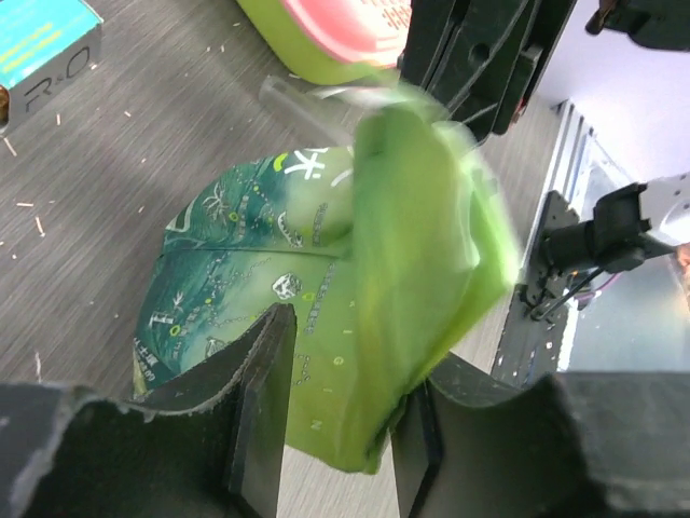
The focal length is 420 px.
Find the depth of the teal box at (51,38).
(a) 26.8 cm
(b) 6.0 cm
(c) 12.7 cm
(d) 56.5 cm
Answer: (a) 26.8 cm
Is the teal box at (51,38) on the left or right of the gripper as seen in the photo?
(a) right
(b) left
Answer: (b) left
